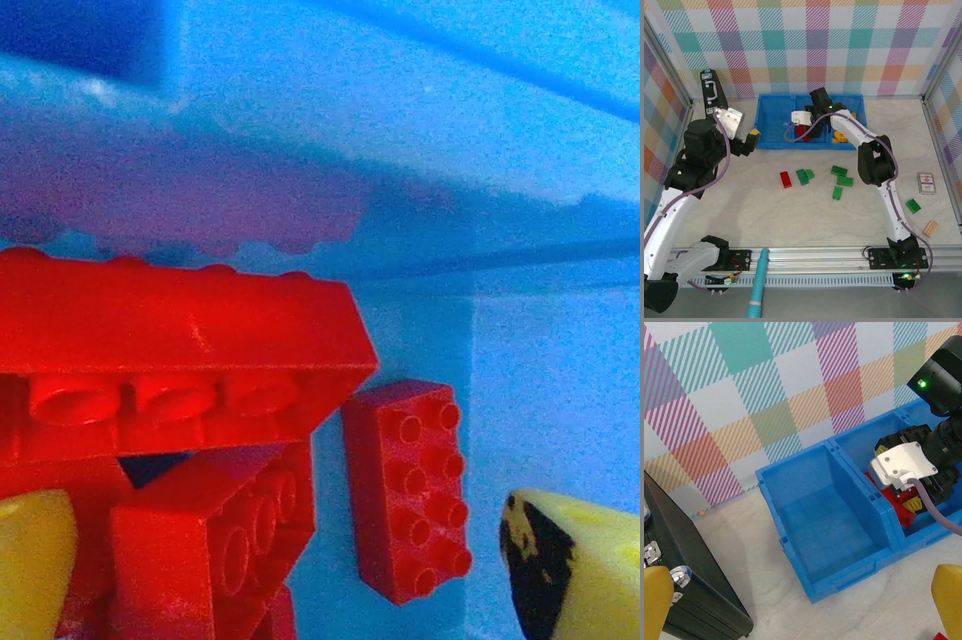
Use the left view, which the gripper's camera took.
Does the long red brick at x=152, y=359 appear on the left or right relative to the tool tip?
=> left
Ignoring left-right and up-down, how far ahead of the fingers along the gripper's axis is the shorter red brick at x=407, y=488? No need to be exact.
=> 2 inches
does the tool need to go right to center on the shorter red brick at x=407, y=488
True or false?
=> true
